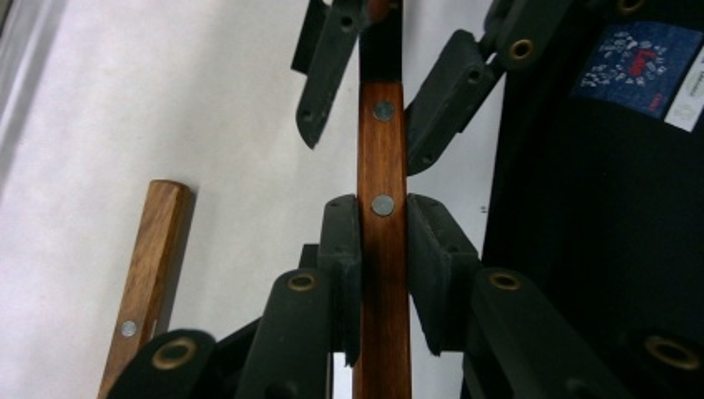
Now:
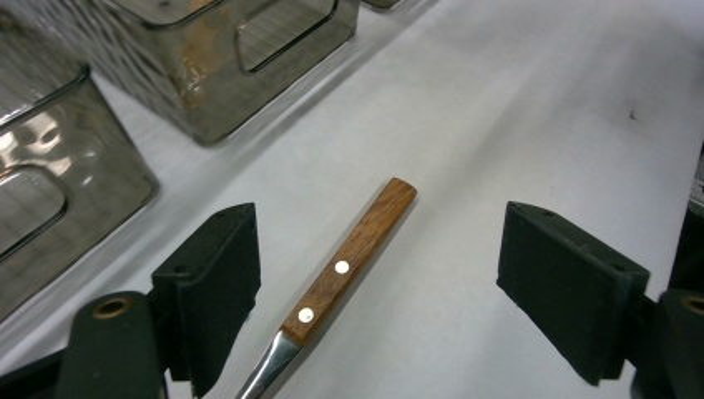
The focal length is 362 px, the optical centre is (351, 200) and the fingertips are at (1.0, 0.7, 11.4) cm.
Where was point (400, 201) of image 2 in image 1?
[167, 212]
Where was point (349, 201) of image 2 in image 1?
[121, 230]
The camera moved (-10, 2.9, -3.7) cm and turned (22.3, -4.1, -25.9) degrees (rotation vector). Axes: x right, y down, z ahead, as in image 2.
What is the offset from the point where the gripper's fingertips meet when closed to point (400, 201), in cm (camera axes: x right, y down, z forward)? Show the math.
Same point in image 1: (167, 212)
Lens distortion: small
With the camera's turn undone = (167, 212) rotated by (-22.3, 4.1, 25.9) degrees = (172, 273)
Parallax in x = 172 - 400 = -228 px
Pixels from centre = 172 - 351 = -179 px
Depth = (focal length · move right - pixels from centre · move ahead) / parallax = (362 · (-10) - (-179) · (-3.7)) / (-228) = (-3620 - 662.3) / (-228) = -4282.3 / (-228) = 18.8 cm
Right of the camera = (x - centre x) · depth / focal length = (400 - 351) · 18.8 / 362 = 2.5 cm
Down from the camera = (y - centre y) · depth / focal length = (201 - 200) · 18.8 / 362 = 0.1 cm
Offset = (right, down, depth) - fingertips = (2.5, 0.1, 18.8) - (1.0, 0.7, 11.4) = (1.5, -0.6, 7.4) cm
If I closed now, would that point be between the fingertips? no
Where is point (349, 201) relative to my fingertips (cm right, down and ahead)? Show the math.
Same point in image 1: (121, 230)
Lens distortion: small
With the camera's turn undone = (121, 230) rotated by (-22.3, 4.1, 25.9) degrees = (123, 269)
Parallax in x = 123 - 349 = -226 px
Pixels from centre = 123 - 351 = -228 px
Depth = (focal length · move right - pixels from centre · move ahead) / parallax = (362 · (-10) - (-228) · (-3.7)) / (-226) = (-3620 - 843.6) / (-226) = -4463.6 / (-226) = 19.8 cm
Right of the camera = (x - centre x) · depth / focal length = (349 - 351) · 19.8 / 362 = -0.1 cm
Down from the camera = (y - centre y) · depth / focal length = (201 - 200) · 19.8 / 362 = 0.1 cm
Offset = (right, down, depth) - fingertips = (-0.1, 0.1, 19.8) - (1.0, 0.7, 11.4) = (-1.1, -0.6, 8.4) cm
If I closed now, would that point be between the fingertips? no
